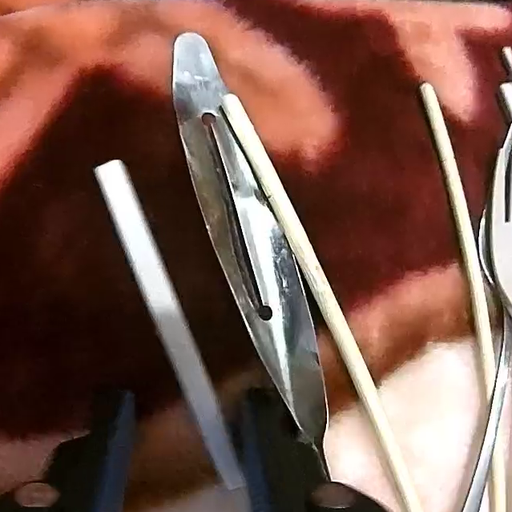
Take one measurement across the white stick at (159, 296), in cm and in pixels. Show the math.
True size ~ 9.1 cm
Edges: (106, 163), (236, 488)
Size in the image = sqrt((236 - 106)**2 + (488 - 163)**2) = 350 px
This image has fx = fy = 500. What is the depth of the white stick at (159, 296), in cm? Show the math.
Depth = focal length * true size / size in the image = 500 * 9.1 / 350 = 13.0 cm
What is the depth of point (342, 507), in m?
0.07
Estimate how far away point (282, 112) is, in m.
0.14
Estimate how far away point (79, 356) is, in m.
0.12
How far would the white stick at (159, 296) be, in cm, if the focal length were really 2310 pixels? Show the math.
Depth = focal length * true size / size in the image = 2310 * 9.1 / 350 = 60.1 cm
